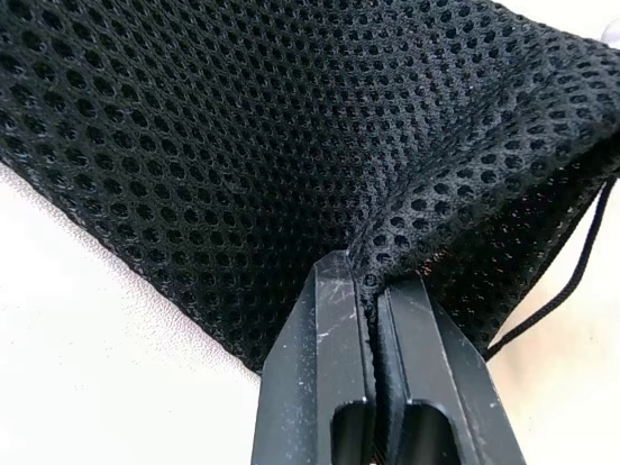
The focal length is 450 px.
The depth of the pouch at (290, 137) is 0.112 m.
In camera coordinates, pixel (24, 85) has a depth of 0.075 m.
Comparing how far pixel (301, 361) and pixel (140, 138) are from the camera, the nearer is pixel (301, 361).
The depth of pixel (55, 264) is 0.093 m.
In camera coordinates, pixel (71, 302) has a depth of 0.094 m.
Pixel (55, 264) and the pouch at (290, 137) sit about 0.061 m from each other.
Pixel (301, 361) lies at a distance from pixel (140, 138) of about 0.052 m.
